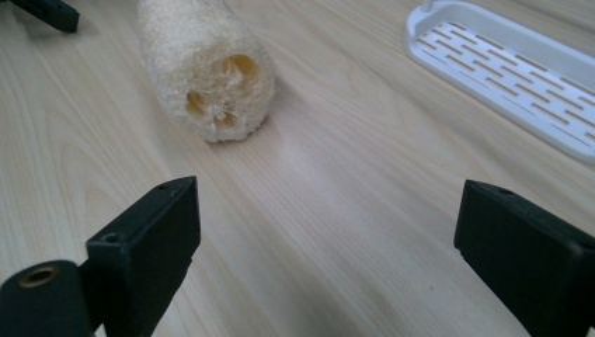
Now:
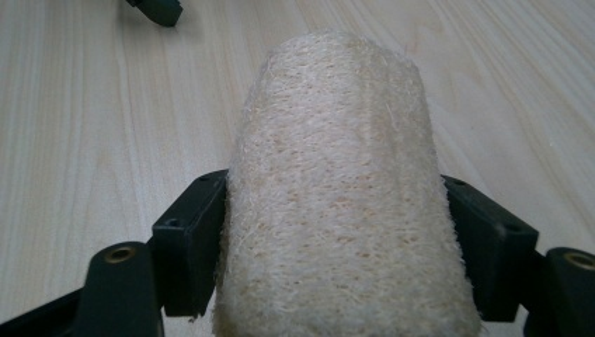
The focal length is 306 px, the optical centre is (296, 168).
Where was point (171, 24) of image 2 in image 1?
[73, 30]
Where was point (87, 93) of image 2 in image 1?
[22, 81]
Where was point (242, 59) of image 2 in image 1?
[131, 36]
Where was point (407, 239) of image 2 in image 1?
[205, 20]
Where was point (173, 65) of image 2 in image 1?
[83, 51]
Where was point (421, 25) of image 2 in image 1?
out of view
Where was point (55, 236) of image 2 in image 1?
[28, 153]
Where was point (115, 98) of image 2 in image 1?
[46, 78]
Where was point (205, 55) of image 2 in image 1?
[105, 40]
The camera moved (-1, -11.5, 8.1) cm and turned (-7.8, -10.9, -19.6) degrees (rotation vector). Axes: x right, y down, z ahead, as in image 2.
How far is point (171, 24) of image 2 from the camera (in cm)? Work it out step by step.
Same point in image 1: (73, 30)
Lens distortion: small
Corrected for the turn = (73, 30) rotated by (7.8, 10.9, 19.6) degrees = (199, -64)
Disparity in y = -64 - 24 = -88 px
Pixels from centre = -64 - 168 = -232 px
Depth = (focal length * move down - pixels from centre * move ahead) / disparity = (306 * (-11.5) - (-232) * 8.1) / (-88) = (-3519 - (-1879.2)) / (-88) = -1639.8 / (-88) = 18.6 cm
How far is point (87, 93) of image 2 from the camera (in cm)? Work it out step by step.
Same point in image 1: (22, 81)
Lens distortion: small
Corrected for the turn = (22, 81) rotated by (7.8, 10.9, 19.6) degrees = (145, -25)
Disparity in y = -25 - 93 = -118 px
Pixels from centre = -25 - 168 = -193 px
Depth = (focal length * move down - pixels from centre * move ahead) / disparity = (306 * (-11.5) - (-193) * 8.1) / (-118) = (-3519 - (-1563.3)) / (-118) = -1955.7 / (-118) = 16.6 cm
